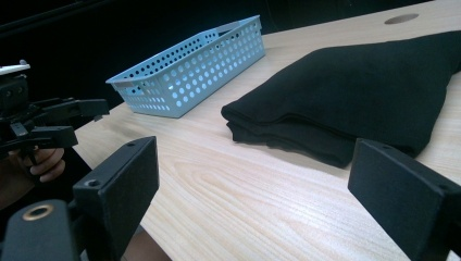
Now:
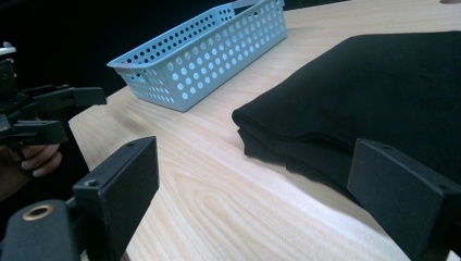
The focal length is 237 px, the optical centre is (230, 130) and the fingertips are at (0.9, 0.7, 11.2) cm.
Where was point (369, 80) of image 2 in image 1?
[328, 77]
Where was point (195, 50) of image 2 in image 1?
[186, 64]
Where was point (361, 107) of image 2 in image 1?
[322, 95]
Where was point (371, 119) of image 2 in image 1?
[329, 102]
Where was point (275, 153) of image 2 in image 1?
[257, 135]
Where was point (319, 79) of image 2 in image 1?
[289, 80]
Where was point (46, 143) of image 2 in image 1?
[59, 146]
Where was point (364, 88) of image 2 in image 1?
[324, 83]
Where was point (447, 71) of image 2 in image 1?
[383, 68]
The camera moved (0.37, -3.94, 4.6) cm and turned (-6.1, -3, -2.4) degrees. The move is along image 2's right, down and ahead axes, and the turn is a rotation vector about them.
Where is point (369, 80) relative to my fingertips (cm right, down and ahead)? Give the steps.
Match in image 1: (328, 77)
Lens distortion: small
Corrected for the turn = (328, 77) rotated by (6.1, 3, 2.4) degrees = (349, 53)
Disparity in y = 53 − 80 = -27 px
Pixels from centre = 53 − 130 = -77 px
Depth = (focal length × move down − pixels from centre × move ahead) / disparity = (237 × (-3.94) − (-77) × 4.6) / (-27) = (-933.78 − (-354.2)) / (-27) = -579.58 / (-27) = 21.5 cm
Right of the camera ≈ 12.8 cm
Down from the camera ≈ -4.6 cm
From the fingertips = (right, down, depth) − fingertips = (12.8, -4.6, 21.5) − (0.9, 0.7, 11.2) = (11.9, -5.3, 10.3) cm
Between the fingers? no
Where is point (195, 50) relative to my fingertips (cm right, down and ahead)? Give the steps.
Match in image 1: (186, 64)
Lens distortion: small
Corrected for the turn = (186, 64) rotated by (6.1, 3, 2.4) degrees = (201, 35)
Disparity in y = 35 − 50 = -15 px
Pixels from centre = 35 − 130 = -95 px
Depth = (focal length × move down − pixels from centre × move ahead) / disparity = (237 × (-3.94) − (-95) × 4.6) / (-15) = (-933.78 − (-437)) / (-15) = -496.78 / (-15) = 33.1 cm
Right of the camera = (x − centre x) × depth / focal length = (195 − 230) × 33.1 / 237 = -4.9 cm
Down from the camera = (y − centre y) × depth / focal length = (50 − 130) × 33.1 / 237 = -11.2 cm
From the fingertips = (right, down, depth) − fingertips = (-4.9, -11.2, 33.1) − (0.9, 0.7, 11.2) = (-5.8, -11.9, 21.9) cm
Between the fingers? no
